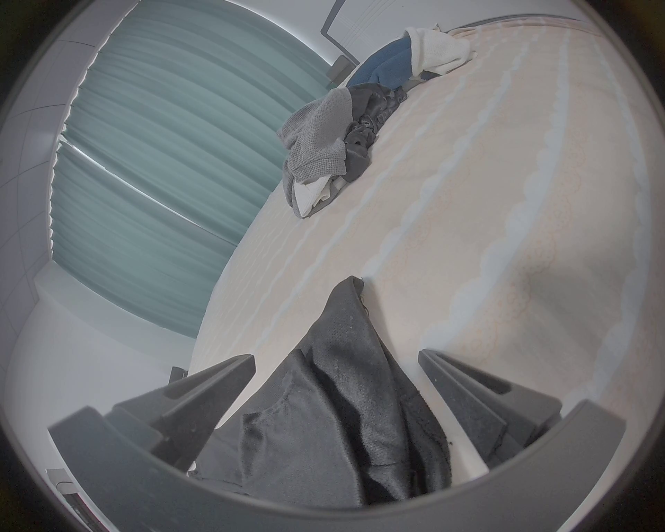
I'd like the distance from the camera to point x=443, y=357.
74 millimeters.
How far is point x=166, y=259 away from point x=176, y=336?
1179 millimeters.
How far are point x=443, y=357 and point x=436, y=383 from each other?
13 millimeters.
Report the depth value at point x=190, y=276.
1563 millimeters.
